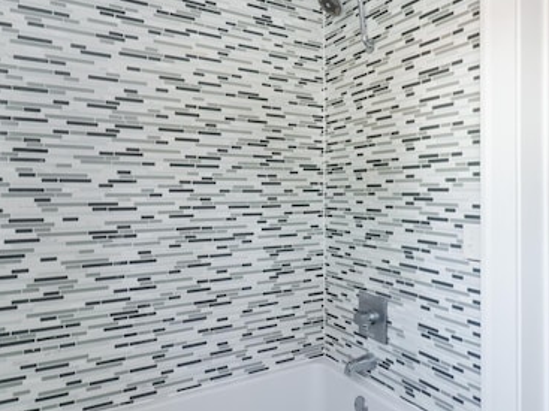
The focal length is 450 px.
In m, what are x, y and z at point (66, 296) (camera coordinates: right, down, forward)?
(-0.69, 0.30, 1.59)

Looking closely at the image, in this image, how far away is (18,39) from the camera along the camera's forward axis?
4.94 ft

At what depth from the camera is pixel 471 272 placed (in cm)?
137

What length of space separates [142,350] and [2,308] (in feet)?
1.54

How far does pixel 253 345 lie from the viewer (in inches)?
75.9

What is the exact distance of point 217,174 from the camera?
182cm

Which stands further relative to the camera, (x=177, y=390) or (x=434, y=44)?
(x=177, y=390)

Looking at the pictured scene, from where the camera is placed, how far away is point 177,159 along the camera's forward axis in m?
1.74

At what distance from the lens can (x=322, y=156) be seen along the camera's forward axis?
2.05 metres

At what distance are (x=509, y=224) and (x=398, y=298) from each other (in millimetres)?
561

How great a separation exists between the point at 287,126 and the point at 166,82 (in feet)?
1.77

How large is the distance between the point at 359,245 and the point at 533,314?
2.47ft

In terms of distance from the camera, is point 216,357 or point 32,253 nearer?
point 32,253

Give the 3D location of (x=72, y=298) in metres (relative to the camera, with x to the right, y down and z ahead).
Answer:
(-0.67, 0.31, 1.60)

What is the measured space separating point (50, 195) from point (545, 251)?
1.56 metres

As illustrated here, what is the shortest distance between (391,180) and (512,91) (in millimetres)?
571

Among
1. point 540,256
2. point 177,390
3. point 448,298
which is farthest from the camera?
point 177,390

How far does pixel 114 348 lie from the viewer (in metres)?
1.67

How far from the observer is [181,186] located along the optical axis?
175 cm

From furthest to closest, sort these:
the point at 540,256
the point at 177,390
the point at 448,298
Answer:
1. the point at 177,390
2. the point at 448,298
3. the point at 540,256

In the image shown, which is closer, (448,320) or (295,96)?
(448,320)

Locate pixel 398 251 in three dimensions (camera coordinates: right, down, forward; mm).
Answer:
(473, 174, 1656)

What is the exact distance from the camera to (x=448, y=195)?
4.73 ft
